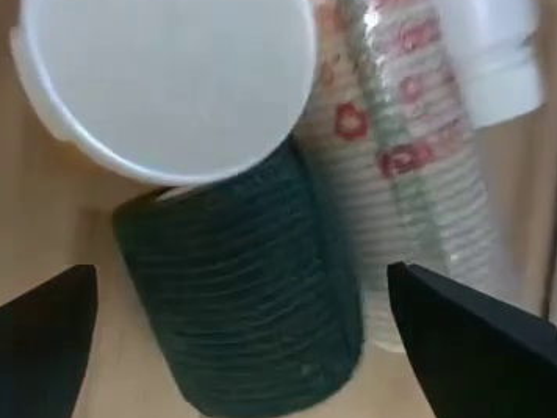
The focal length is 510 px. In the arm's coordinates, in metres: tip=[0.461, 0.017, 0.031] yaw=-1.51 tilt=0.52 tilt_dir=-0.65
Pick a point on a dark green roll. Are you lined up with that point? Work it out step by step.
Dark green roll: pixel (244, 317)
Spot straight below the gripper: (260, 291)
Offset right in the image: about -0.006 m
Offset up in the image: about -0.005 m
Image right, in the arm's axes = (cos(yaw), sin(yaw)) = (cos(-1.51), sin(-1.51)) = (0.061, -0.998)
Image up, in the arm's axes = (-sin(yaw), cos(yaw)) = (0.998, 0.061)
Move = offset right * image right + offset up * image up = -0.006 * (0.061, -0.998) + (-0.005) * (0.998, 0.061) = (-0.005, 0.006) m
New position = tip + move = (0.461, 0.017) + (-0.005, 0.006) = (0.456, 0.023) m
Distance to move = sqrt((-0.005)^2 + 0.006^2) = 0.008 m
Lined up (within 0.02 m)? 0.008 < 0.02, so yes
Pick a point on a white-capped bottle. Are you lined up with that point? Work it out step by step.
White-capped bottle: pixel (166, 54)
Spot straight below the gripper: (260, 291)
Offset right in the image: about -0.030 m
Offset up in the image: about 0.038 m
Image right, in the arm's axes = (cos(yaw), sin(yaw)) = (cos(-1.51), sin(-1.51)) = (0.061, -0.998)
Image up, in the arm's axes = (-sin(yaw), cos(yaw)) = (0.998, 0.061)
Move = offset right * image right + offset up * image up = -0.030 * (0.061, -0.998) + 0.038 * (0.998, 0.061) = (0.036, 0.032) m
New position = tip + move = (0.461, 0.017) + (0.036, 0.032) = (0.497, 0.049) m
Distance to move = sqrt(0.036^2 + 0.032^2) = 0.048 m
Lined up (within 0.02 m)? 0.048 >= 0.02, so no
